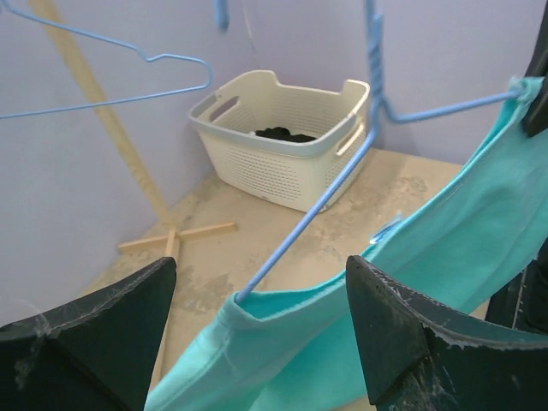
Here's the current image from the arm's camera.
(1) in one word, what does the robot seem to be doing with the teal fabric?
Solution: hanging
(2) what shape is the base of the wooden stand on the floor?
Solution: like a cross or t
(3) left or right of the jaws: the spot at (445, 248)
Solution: right
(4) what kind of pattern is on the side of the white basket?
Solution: lots of small holes
